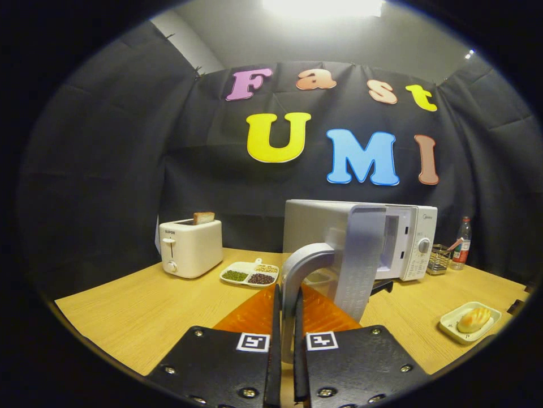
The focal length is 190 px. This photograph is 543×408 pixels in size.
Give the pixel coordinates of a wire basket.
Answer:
(438, 259)

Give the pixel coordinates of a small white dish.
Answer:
[455, 331]

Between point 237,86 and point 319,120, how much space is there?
1.904 ft

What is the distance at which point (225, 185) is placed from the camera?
2.765 feet

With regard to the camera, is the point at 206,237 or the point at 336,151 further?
the point at 336,151

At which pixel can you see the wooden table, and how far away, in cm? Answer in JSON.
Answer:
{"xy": [146, 306], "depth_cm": 25.8}

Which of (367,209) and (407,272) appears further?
(407,272)

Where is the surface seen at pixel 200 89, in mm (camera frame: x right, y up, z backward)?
(-492, 873, -937)

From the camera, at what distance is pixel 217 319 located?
270 millimetres

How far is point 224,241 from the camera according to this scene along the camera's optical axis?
0.838 metres

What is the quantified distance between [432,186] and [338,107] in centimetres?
64.5

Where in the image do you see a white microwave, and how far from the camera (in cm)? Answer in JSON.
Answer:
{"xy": [417, 238], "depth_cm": 35.8}

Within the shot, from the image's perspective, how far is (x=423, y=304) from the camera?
248 mm

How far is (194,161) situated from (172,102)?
465mm

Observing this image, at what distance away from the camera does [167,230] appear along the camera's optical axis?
1.441 ft

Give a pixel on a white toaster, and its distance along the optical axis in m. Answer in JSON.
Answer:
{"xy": [190, 247], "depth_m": 0.445}

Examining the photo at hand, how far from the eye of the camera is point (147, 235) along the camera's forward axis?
0.766 metres

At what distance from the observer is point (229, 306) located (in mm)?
322

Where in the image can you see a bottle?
[464, 246]

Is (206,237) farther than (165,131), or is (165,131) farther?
(165,131)

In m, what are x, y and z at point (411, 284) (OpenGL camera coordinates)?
(0.387, -0.256, -0.360)

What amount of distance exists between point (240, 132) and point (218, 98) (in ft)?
1.185

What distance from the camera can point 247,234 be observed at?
81.9cm
